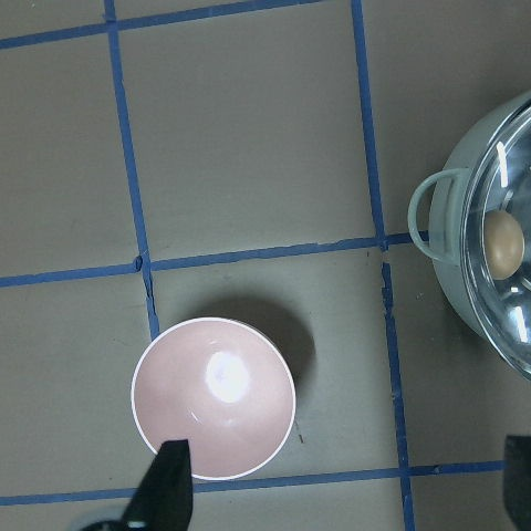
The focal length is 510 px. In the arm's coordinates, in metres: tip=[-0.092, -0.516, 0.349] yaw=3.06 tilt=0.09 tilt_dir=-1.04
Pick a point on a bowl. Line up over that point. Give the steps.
Bowl: at (210, 384)
Going straight down, the gripper lands at: (337, 310)
Gap right in the image: about -0.130 m
Gap up in the image: about -0.074 m
Image right, in the arm's axes = (cos(yaw), sin(yaw)) = (cos(3.06), sin(3.06)) = (-0.997, 0.082)
Image up, in the arm's axes = (-sin(yaw), cos(yaw)) = (-0.082, -0.997)
Move = gap right * image right + gap up * image up = -0.130 * (-0.997, 0.082) + (-0.074) * (-0.082, -0.997) = (0.136, 0.063) m
Target = tip + move = (-0.092, -0.516) + (0.136, 0.063) = (0.044, -0.453) m
Length of the move = sqrt(0.136^2 + 0.063^2) = 0.150 m
Lined up to begin with (within 0.02 m)? 0.150 >= 0.02, so no
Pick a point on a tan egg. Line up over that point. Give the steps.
Tan egg: at (503, 237)
Going straight down, the gripper lands at: (337, 310)
Gap right in the image: about 0.137 m
Gap up in the image: about 0.068 m
Image right, in the arm's axes = (cos(yaw), sin(yaw)) = (cos(3.06), sin(3.06)) = (-0.997, 0.082)
Image up, in the arm's axes = (-sin(yaw), cos(yaw)) = (-0.082, -0.997)
Move = gap right * image right + gap up * image up = 0.137 * (-0.997, 0.082) + 0.068 * (-0.082, -0.997) = (-0.142, -0.057) m
Target = tip + move = (-0.092, -0.516) + (-0.142, -0.057) = (-0.234, -0.573) m
Length of the move = sqrt((-0.142)^2 + (-0.057)^2) = 0.153 m
Lined up to begin with (within 0.02 m)? 0.153 >= 0.02, so no
